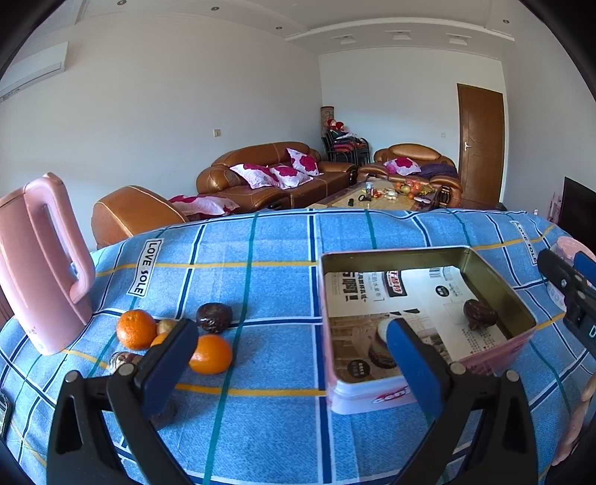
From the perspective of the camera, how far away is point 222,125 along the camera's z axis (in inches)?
90.81

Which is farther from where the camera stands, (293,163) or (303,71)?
(303,71)

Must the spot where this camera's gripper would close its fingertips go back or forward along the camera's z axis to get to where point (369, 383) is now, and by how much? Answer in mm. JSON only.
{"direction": "back", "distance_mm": 21}

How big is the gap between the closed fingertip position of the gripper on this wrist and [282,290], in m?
0.13

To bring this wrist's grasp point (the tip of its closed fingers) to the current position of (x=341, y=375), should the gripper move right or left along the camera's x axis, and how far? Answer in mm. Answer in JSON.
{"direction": "right", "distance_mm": 40}

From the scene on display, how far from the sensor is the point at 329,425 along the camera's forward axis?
0.412 ft

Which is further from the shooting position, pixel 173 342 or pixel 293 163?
pixel 293 163

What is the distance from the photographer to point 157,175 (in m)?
1.88

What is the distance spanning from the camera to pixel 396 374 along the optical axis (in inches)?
5.95

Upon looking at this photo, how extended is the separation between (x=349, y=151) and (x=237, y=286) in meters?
3.75

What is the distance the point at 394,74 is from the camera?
276.0 centimetres

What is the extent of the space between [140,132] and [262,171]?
4.349 ft

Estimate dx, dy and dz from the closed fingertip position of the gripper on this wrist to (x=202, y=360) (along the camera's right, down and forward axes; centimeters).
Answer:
(-7.1, 5.0, 2.9)

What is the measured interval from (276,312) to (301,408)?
0.11 m

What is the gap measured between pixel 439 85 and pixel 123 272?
4.55 metres

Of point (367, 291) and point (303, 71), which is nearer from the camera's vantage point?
point (367, 291)

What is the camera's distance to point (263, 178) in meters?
2.08

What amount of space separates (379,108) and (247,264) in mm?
4283

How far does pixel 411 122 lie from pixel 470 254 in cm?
408.8

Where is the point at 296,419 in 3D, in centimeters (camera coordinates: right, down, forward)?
(0.4, 11.6, 13.1)

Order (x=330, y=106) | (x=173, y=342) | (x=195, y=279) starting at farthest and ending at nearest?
(x=330, y=106) → (x=195, y=279) → (x=173, y=342)

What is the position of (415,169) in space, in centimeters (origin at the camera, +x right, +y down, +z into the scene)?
(178.9, -123.2, 275.5)

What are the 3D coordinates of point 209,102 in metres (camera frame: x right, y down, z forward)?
(-0.932, -1.741, 2.064)

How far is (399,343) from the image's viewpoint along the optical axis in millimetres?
92

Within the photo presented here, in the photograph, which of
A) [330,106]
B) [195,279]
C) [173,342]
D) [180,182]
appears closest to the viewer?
[173,342]

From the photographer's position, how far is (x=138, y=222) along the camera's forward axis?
2.703 feet

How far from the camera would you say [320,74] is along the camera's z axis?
3434 millimetres
